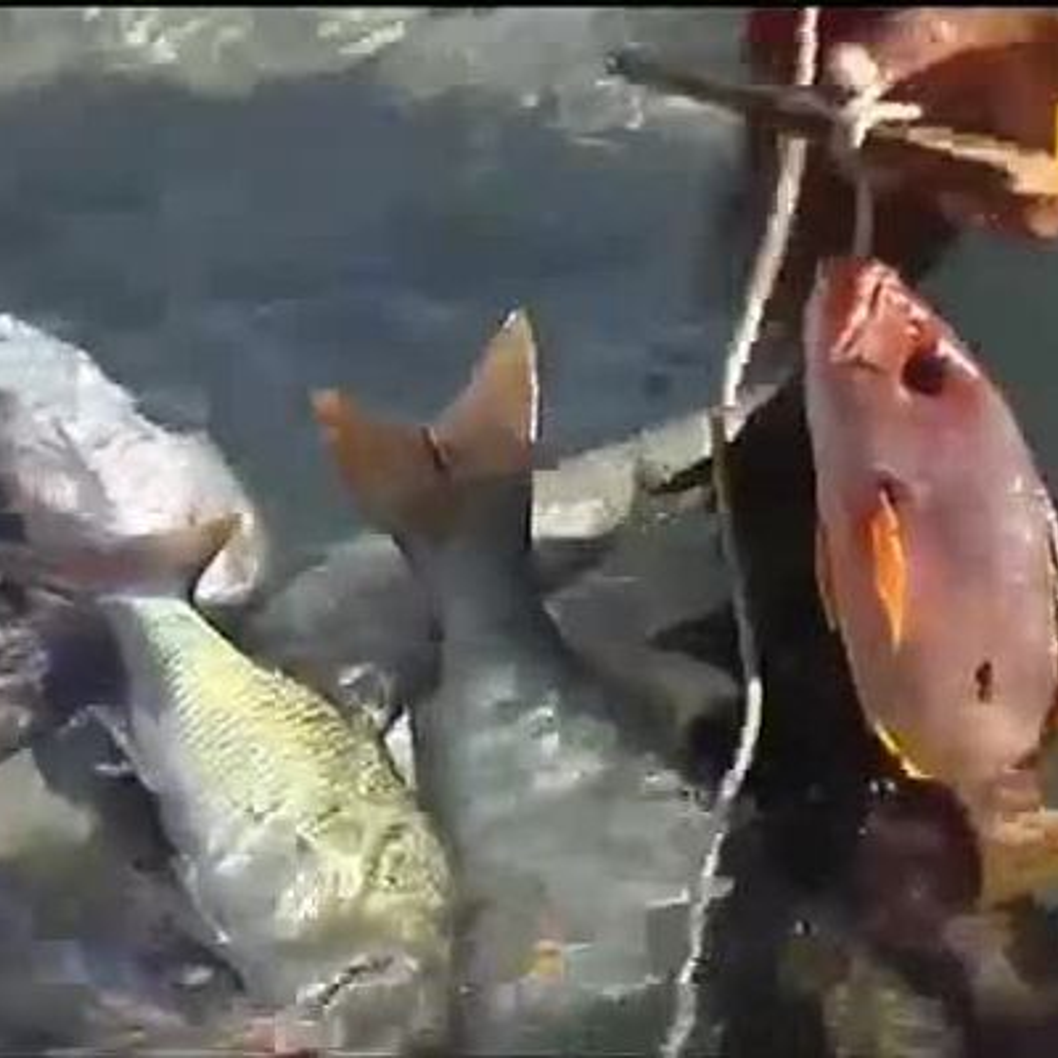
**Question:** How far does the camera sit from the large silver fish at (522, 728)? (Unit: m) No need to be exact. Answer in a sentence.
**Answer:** In this image, the depth of the large silver fish at (522, 728) is roughly 2.5 m.

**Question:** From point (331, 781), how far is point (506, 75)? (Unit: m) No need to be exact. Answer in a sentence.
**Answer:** Point (506, 75) lies at a distance from point (331, 781) of about 0.4 m.

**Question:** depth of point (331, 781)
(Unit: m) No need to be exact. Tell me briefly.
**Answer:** The depth at point (331, 781) is 2.5 m.

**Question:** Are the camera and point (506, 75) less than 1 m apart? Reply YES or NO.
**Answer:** NO

